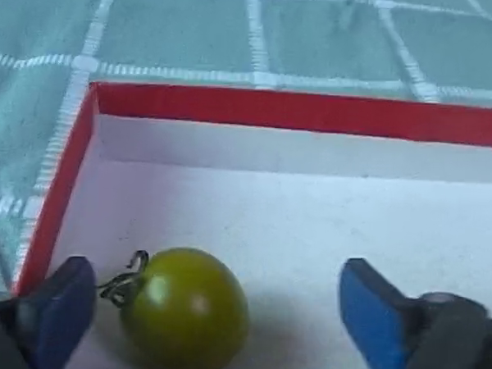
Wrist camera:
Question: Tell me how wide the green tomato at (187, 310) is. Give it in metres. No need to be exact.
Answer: 0.03 m.

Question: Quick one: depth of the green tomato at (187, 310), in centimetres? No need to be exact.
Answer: 14 cm.

